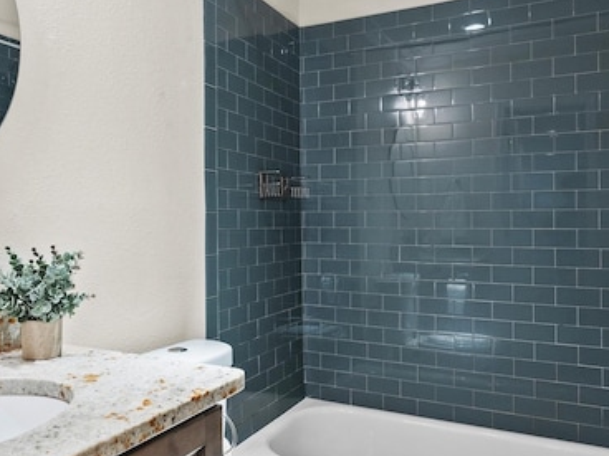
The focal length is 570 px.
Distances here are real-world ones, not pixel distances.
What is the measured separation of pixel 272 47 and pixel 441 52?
0.78 metres

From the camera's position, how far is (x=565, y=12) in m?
2.49

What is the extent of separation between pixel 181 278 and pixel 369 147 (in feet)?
4.06

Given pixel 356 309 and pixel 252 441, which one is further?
pixel 356 309

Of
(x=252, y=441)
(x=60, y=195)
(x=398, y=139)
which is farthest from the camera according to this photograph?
(x=398, y=139)

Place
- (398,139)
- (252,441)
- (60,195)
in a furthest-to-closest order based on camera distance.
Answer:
(398,139)
(252,441)
(60,195)

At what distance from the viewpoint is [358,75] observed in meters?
2.86

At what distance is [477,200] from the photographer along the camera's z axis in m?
2.64

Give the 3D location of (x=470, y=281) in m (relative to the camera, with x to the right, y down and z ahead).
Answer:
(0.74, 0.24, 2.65)

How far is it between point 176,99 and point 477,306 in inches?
62.7

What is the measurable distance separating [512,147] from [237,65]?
124 cm

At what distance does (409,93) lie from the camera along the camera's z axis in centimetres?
275

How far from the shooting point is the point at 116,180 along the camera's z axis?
171 centimetres

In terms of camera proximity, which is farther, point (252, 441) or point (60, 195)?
point (252, 441)

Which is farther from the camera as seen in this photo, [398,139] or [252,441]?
[398,139]

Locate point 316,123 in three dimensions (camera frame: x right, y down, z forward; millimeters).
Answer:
(57, -537, 2955)

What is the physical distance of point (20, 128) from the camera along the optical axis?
1.37 metres

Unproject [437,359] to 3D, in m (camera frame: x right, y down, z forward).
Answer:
(0.61, 0.61, 2.70)

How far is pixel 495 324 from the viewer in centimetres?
260

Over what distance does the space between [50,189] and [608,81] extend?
7.16 ft

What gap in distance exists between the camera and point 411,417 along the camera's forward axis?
270 cm

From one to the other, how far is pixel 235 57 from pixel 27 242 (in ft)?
4.34

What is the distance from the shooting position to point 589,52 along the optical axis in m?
2.46
